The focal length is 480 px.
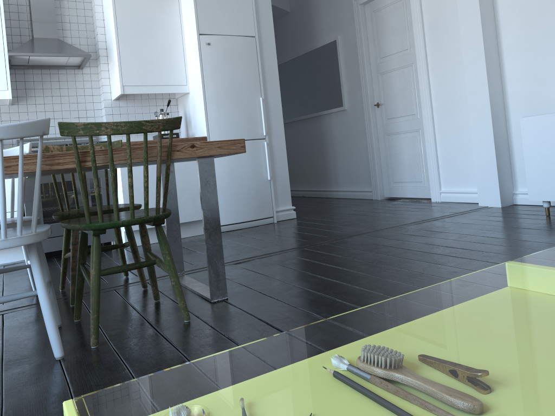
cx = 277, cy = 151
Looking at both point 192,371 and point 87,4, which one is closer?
point 87,4

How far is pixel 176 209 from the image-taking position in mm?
2700

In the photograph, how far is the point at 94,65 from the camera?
15.3 ft

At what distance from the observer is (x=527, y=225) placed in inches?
125

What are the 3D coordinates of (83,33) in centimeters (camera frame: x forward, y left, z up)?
(464, 189, 114)

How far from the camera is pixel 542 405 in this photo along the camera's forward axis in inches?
317

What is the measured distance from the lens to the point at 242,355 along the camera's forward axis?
755 cm

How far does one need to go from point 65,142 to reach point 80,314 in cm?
278

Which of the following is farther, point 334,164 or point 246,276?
point 334,164

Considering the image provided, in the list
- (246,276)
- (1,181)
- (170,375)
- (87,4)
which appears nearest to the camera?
(1,181)

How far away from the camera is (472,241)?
287 cm

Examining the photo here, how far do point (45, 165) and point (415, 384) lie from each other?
341 inches

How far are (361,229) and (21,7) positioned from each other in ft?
11.9

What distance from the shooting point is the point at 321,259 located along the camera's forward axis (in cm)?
279

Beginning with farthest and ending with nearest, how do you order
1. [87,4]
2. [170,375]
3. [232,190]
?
[170,375], [87,4], [232,190]

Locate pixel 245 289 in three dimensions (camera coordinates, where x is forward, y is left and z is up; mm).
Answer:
(2308, 156, -670)

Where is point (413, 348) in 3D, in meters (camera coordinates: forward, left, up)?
(8.32, -2.37, -3.44)

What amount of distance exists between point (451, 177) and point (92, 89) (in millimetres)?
3654

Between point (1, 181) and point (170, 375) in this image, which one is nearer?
point (1, 181)

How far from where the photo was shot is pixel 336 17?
20.2ft

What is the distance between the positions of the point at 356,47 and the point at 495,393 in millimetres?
6603

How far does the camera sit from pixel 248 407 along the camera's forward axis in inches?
340

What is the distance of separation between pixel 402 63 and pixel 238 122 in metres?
2.07
